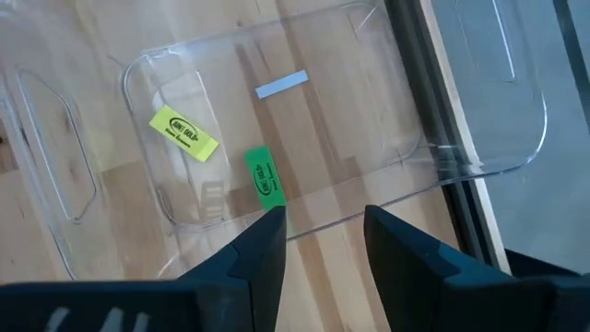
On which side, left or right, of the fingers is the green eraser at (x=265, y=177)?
left
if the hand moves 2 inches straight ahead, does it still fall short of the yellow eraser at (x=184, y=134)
yes
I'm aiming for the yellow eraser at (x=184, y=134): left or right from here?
left
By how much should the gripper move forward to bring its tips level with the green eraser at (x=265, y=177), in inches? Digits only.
5
